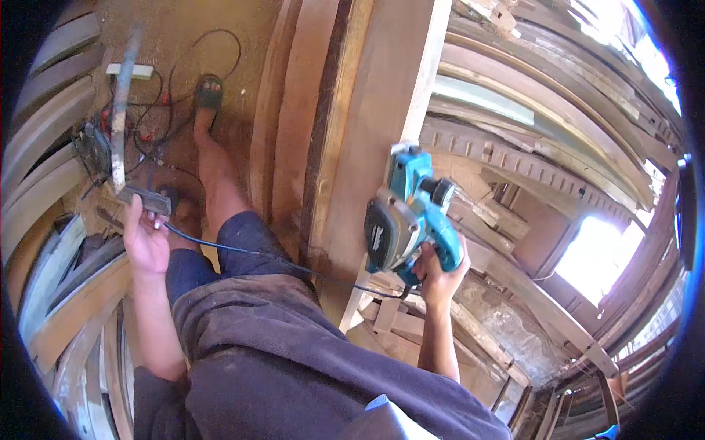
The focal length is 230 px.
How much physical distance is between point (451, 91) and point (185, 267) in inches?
46.72

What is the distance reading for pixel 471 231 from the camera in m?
1.220

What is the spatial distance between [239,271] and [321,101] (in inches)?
14.73

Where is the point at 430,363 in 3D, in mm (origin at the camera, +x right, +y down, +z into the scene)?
(172, 313, 370)

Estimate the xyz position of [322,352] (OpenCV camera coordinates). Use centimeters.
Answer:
(-3.1, 17.4, 24.1)

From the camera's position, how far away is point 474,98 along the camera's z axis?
0.809 m

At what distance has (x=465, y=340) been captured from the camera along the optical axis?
156.0 cm

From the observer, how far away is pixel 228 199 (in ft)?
1.549

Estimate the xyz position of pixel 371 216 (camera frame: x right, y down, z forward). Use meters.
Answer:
(0.036, 0.006, 0.343)

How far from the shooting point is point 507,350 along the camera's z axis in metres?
1.365

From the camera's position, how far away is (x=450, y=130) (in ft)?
2.849

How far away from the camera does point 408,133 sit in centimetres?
32.3

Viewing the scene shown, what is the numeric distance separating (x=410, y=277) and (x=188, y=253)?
1.868 ft

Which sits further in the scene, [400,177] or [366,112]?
[366,112]

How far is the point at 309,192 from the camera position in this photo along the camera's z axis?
1.547 feet

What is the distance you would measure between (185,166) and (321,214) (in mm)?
705

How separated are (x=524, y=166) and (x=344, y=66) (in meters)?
0.959

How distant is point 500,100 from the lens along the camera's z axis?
76.5 cm

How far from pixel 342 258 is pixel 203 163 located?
505 millimetres
